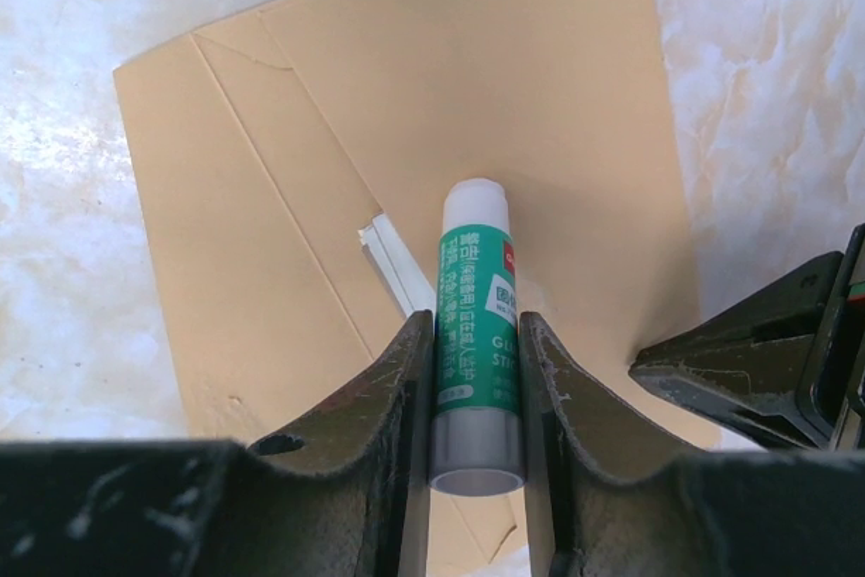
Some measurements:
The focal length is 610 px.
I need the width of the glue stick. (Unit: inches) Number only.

0.7

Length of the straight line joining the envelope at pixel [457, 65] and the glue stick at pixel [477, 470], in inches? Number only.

3.8

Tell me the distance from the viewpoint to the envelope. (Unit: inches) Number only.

6.1

